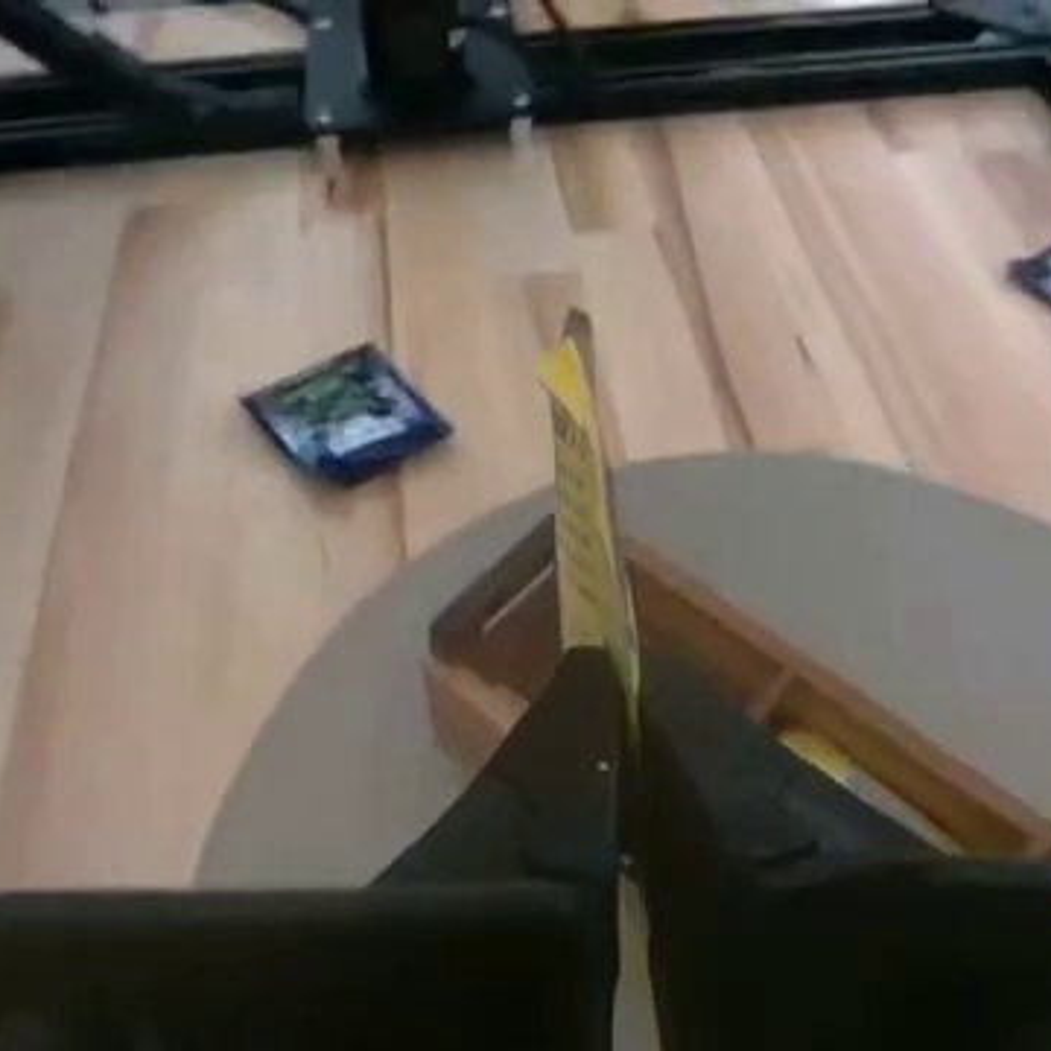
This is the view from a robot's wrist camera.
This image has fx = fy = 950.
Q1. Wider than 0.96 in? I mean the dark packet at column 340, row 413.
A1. Yes

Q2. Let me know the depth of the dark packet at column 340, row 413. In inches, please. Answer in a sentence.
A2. The z-distance from the camera to the dark packet at column 340, row 413 is 15.5 in.

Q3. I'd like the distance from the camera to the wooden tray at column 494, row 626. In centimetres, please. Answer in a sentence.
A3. The depth of the wooden tray at column 494, row 626 is 28.1 cm.

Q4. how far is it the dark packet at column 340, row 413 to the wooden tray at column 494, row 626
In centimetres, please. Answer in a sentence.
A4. The straight-line distance between the dark packet at column 340, row 413 and the wooden tray at column 494, row 626 is 15.3 cm.

